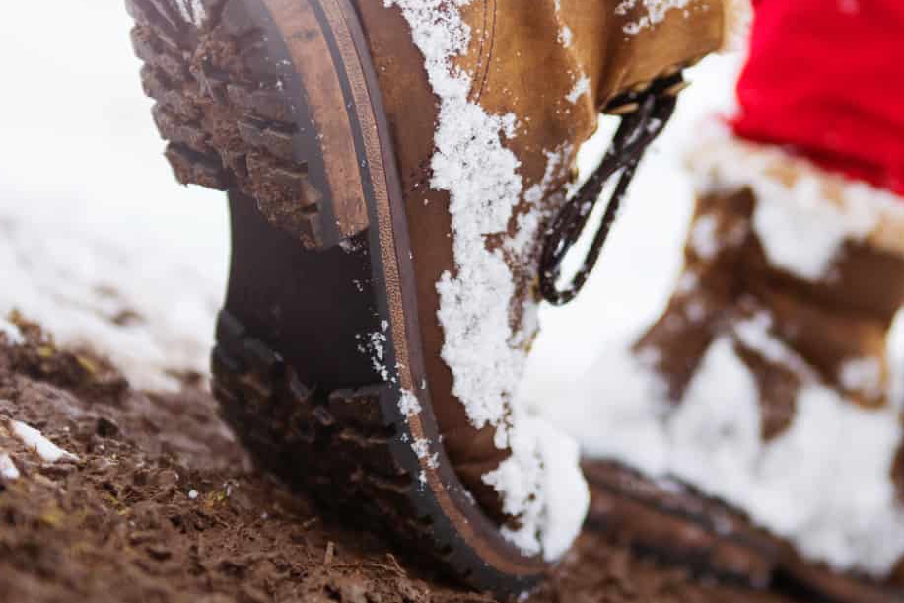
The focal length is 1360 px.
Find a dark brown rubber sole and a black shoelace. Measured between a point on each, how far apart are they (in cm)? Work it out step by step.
Dark brown rubber sole: pixel (302, 231), depth ≈ 38.3 cm
Black shoelace: pixel (586, 195), depth ≈ 44.6 cm
Difference across the image ≈ 7.9 cm
Depth difference = 44.6 - 38.3 = 6.3 cm
Total distance = √(difference across the image² + depth difference²) = √(7.9² + 6.3²) = 10.1 cm
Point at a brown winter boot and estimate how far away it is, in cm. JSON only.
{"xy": [434, 124], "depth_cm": 40.0}
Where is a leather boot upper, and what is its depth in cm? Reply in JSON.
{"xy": [522, 43], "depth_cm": 41.3}
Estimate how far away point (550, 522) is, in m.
0.45
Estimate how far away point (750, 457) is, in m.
0.60
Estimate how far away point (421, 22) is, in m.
0.39
